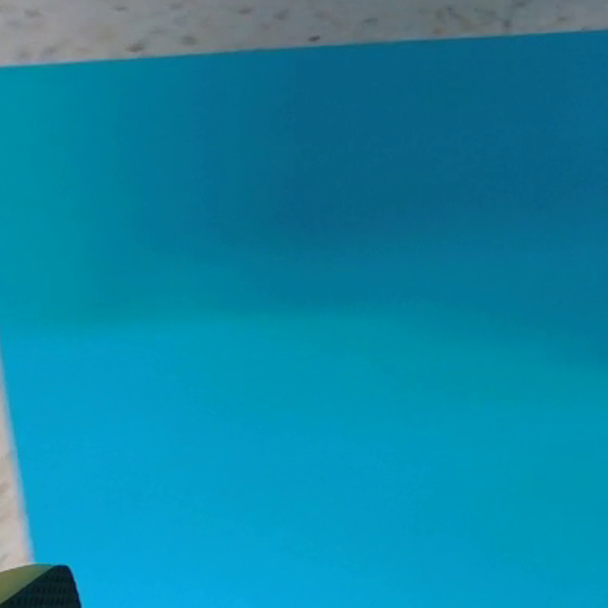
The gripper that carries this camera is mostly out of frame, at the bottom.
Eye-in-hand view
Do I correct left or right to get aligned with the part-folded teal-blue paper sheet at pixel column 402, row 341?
right
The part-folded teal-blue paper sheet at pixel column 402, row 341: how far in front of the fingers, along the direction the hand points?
59 mm
